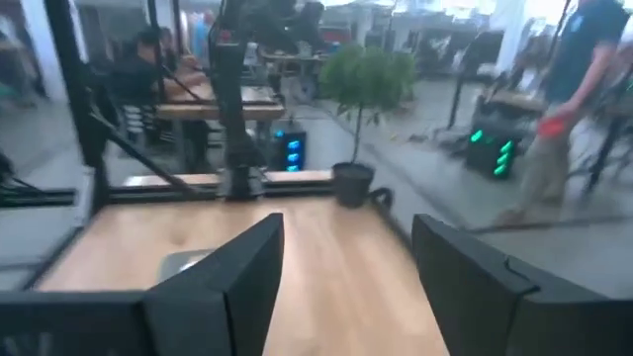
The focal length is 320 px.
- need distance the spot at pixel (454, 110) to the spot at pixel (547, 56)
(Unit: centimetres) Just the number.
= 127.4
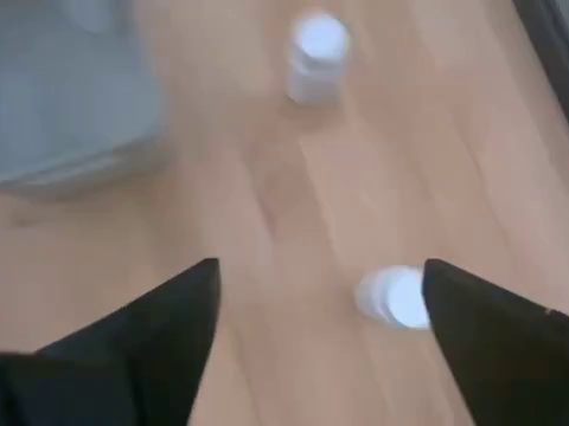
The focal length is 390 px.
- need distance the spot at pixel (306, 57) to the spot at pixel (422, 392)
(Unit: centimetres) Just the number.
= 26.8
